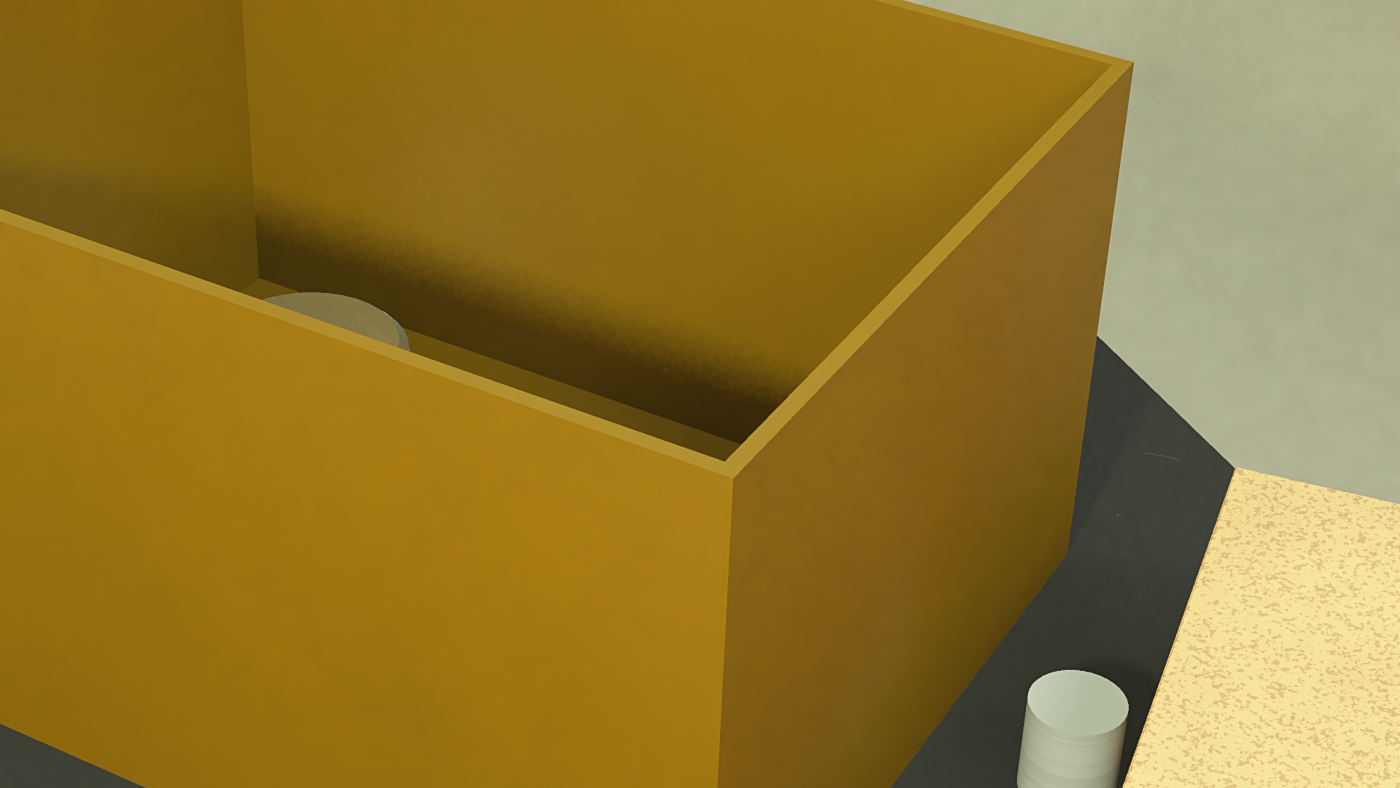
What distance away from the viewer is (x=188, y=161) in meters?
1.191

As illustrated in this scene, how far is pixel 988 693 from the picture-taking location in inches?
41.23

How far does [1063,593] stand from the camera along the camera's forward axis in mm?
1100

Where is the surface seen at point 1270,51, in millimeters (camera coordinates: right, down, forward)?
(719, -432, 3525)

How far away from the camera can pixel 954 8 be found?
3596 millimetres

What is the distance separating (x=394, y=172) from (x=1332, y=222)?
2.154 meters

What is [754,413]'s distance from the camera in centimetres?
116.0

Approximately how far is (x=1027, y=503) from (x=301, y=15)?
37.6 cm

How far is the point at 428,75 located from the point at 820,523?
38.1 centimetres

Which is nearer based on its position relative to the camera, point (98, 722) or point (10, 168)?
point (98, 722)

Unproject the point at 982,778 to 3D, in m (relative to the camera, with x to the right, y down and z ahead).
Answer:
(0.102, 0.138, 1.008)

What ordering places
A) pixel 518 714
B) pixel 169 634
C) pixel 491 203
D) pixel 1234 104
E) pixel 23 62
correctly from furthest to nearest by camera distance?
pixel 1234 104, pixel 491 203, pixel 23 62, pixel 169 634, pixel 518 714

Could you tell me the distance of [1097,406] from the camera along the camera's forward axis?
47.64 inches

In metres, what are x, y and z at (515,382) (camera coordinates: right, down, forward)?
(-0.079, -0.005, 1.204)

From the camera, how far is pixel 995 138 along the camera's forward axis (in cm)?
103.6

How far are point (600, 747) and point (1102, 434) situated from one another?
0.400m

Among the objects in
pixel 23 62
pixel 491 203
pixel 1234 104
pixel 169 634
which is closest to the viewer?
pixel 169 634

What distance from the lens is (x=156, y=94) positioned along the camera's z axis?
1156mm

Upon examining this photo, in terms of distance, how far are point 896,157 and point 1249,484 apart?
7.22 inches

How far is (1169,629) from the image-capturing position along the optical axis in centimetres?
108.3

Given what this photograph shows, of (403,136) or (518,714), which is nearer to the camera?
(518,714)

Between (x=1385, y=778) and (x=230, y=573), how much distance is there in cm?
37.3

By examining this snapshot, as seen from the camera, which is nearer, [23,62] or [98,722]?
[98,722]
